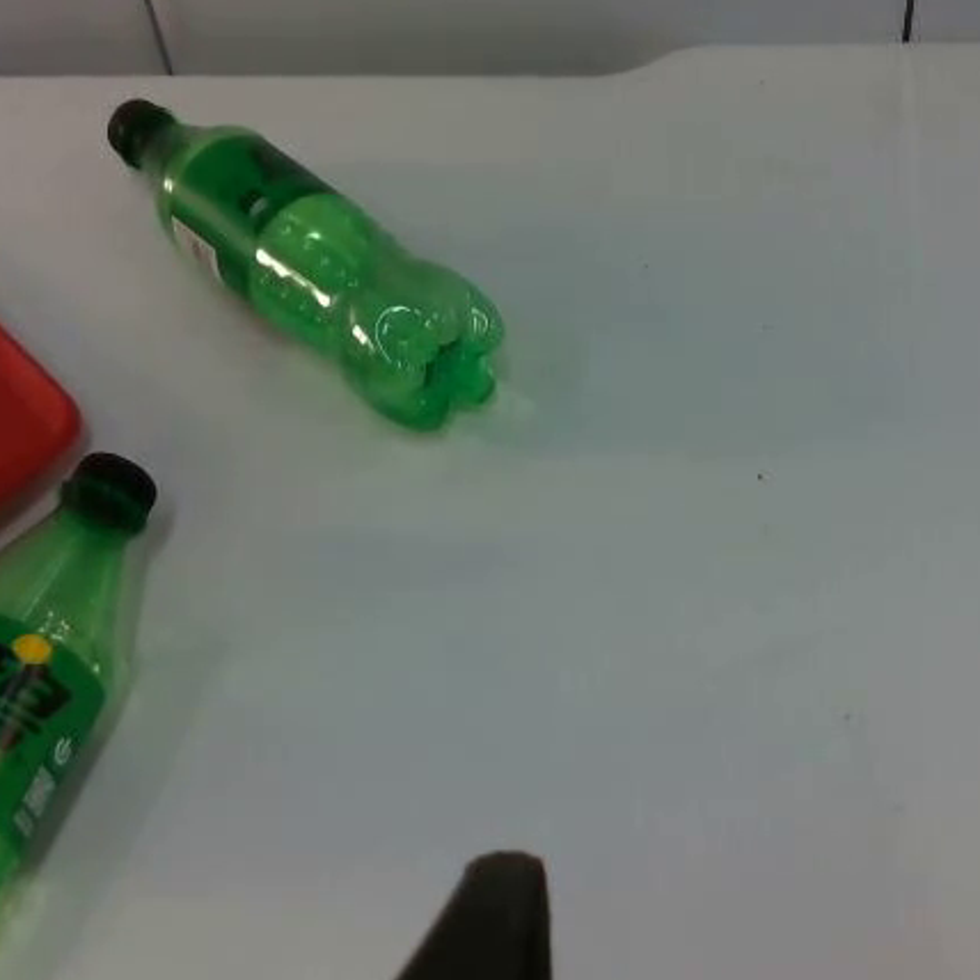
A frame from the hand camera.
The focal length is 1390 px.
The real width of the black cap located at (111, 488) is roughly 3 cm.
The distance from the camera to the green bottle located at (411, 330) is 52 cm.
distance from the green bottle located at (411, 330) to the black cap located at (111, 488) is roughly 12 cm
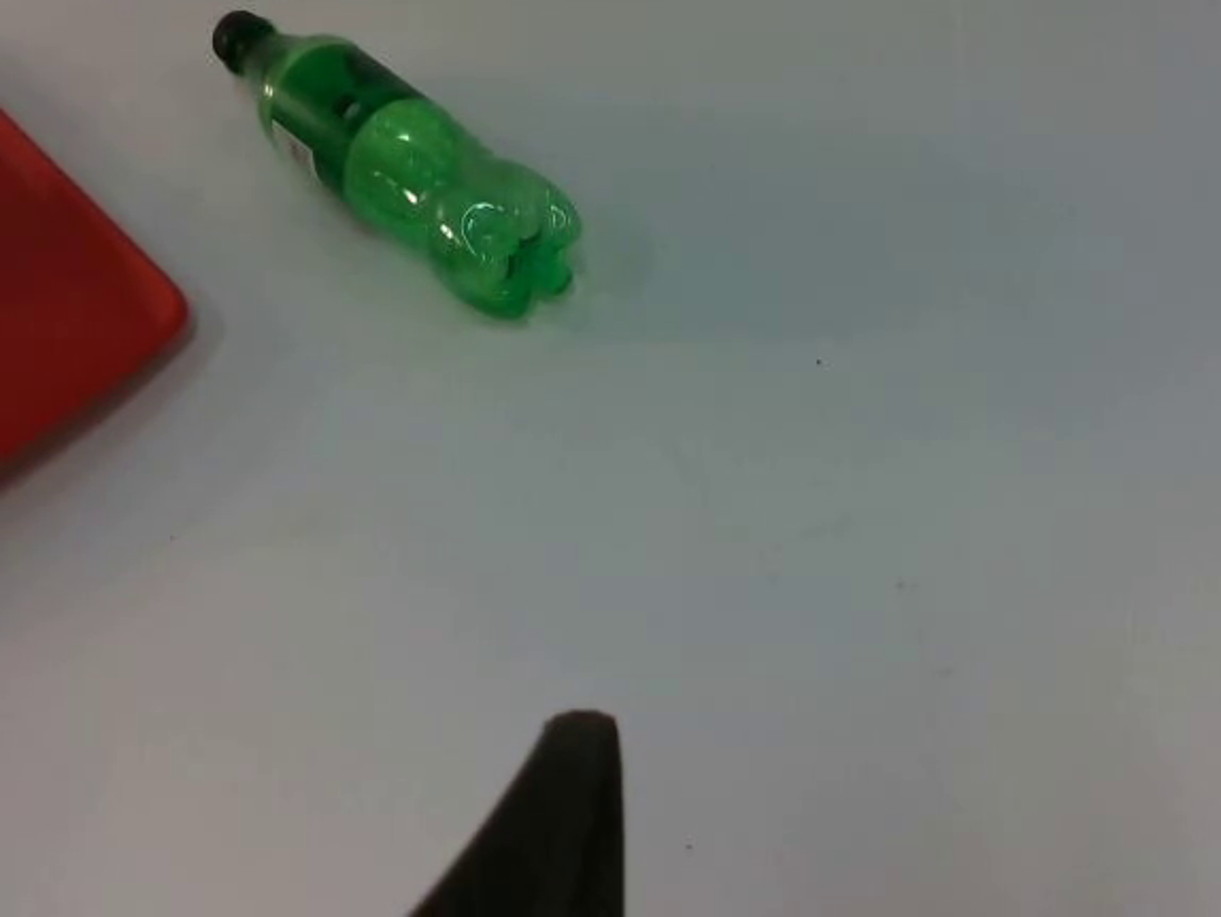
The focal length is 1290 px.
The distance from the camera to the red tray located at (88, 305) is 57 cm.
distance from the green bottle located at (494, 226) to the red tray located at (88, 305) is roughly 19 cm
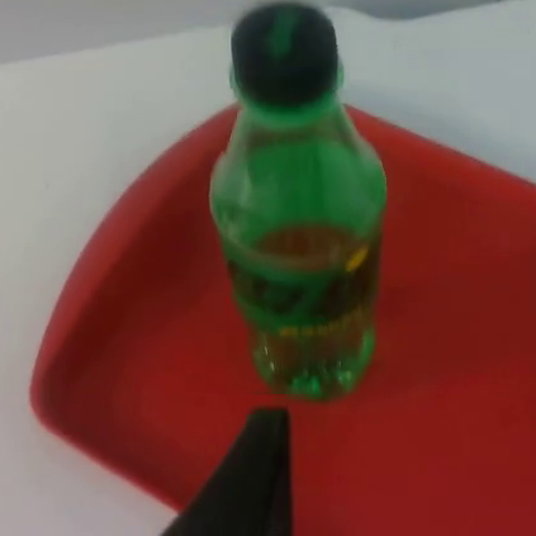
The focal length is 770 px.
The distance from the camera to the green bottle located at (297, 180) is 25 cm.
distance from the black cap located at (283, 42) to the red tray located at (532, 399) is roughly 26 cm
